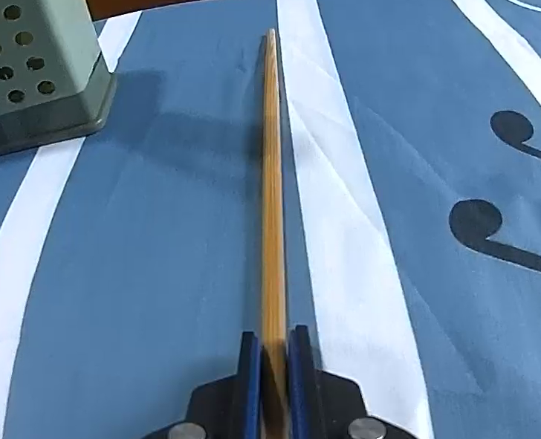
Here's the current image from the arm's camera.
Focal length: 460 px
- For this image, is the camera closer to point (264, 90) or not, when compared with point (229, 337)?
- No.
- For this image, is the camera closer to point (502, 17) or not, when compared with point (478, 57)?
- No.
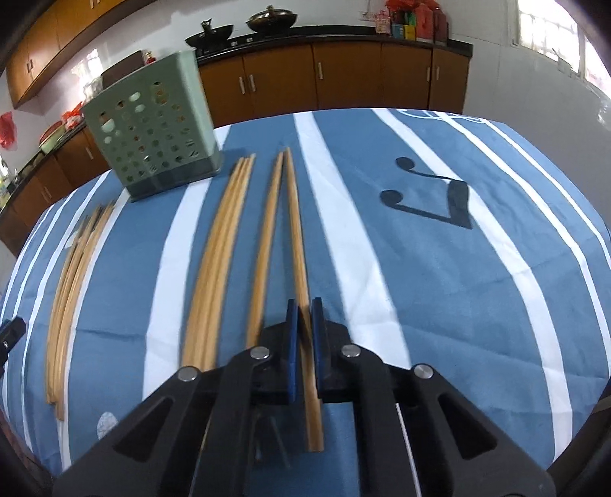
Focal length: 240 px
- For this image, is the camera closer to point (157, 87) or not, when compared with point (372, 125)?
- Yes.
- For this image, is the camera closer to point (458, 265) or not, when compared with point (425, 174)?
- Yes.
